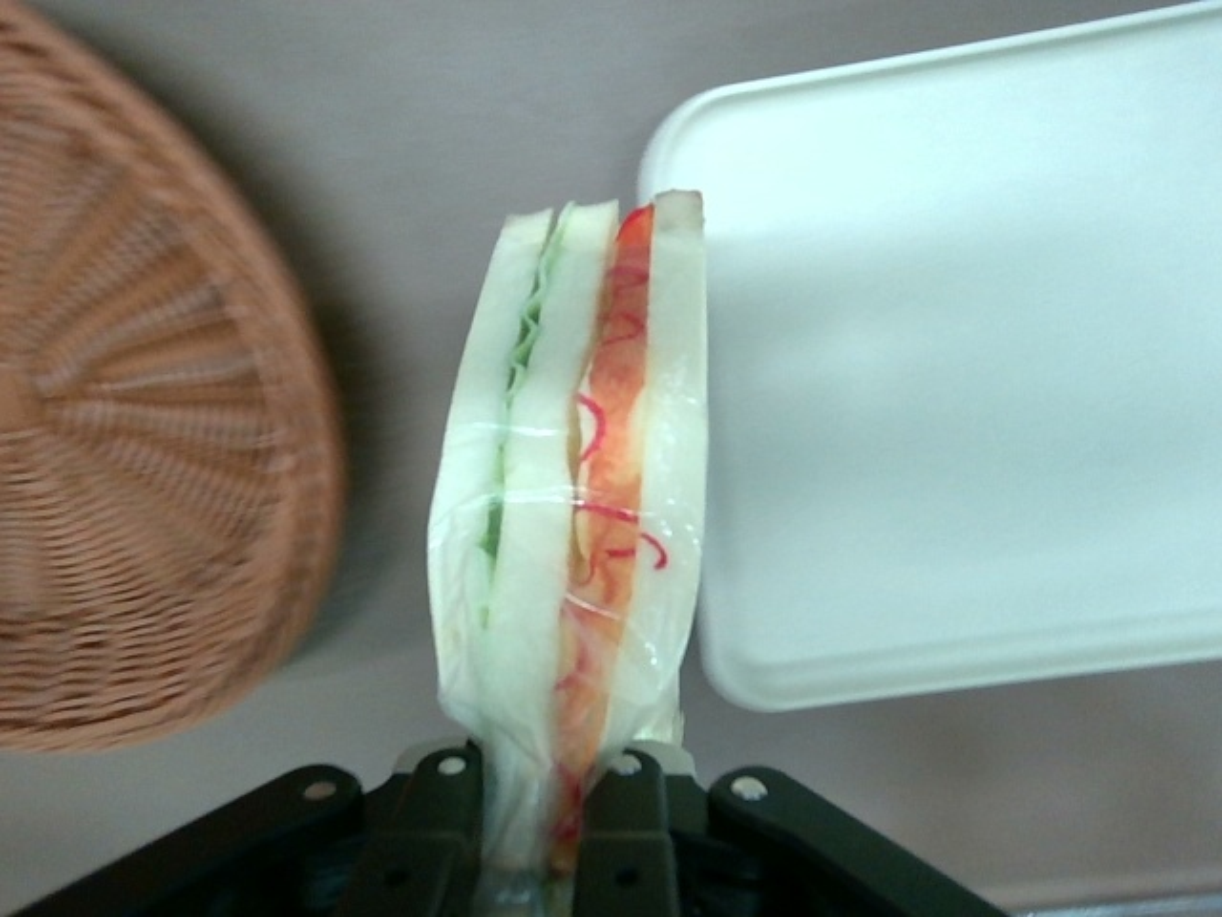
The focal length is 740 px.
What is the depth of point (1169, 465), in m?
0.31
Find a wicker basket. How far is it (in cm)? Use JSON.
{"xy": [172, 476], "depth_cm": 30.5}
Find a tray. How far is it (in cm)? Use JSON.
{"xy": [965, 239], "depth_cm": 27.9}
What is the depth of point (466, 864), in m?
0.10
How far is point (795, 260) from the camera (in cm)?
28.3
